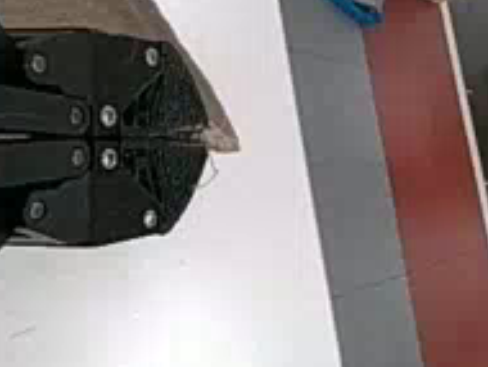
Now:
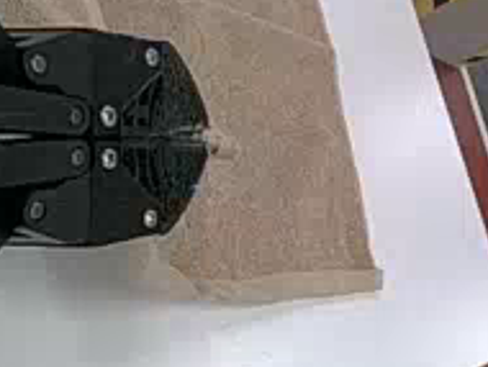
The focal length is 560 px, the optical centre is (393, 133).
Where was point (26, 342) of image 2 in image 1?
out of view
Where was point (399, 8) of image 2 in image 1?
[251, 3]
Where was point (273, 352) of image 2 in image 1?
out of view
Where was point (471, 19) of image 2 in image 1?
out of view
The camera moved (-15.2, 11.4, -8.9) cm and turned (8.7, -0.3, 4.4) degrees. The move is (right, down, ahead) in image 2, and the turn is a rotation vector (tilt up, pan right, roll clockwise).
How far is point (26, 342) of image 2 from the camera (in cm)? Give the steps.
In image 1: out of view, so can't triangulate
Depth by eye ≈ 22.4 cm
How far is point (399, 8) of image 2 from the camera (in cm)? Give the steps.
In image 1: (251, 3)
Lens distortion: small
Without the rotation = (251, 3) rotated by (-8.7, 0.3, -4.4) degrees = (251, 101)
Disparity in x = 251 − 399 = -148 px
Pixels from centre = 251 − 393 = -142 px
Depth = (focal length × move right − pixels from centre × move ahead) ÷ disparity = (560 × (-15.2) − (-142) × (-8.9)) ÷ (-148) = (-8512 − 1263.8) ÷ (-148) = -9775.8 ÷ (-148) = 66.1 cm
